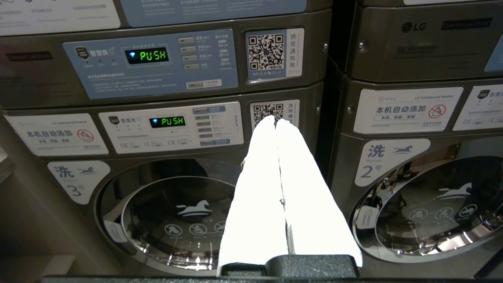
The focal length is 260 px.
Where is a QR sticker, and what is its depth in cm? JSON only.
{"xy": [266, 44], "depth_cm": 44.8}
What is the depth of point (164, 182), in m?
0.663
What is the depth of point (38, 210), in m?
0.730
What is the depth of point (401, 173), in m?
0.651
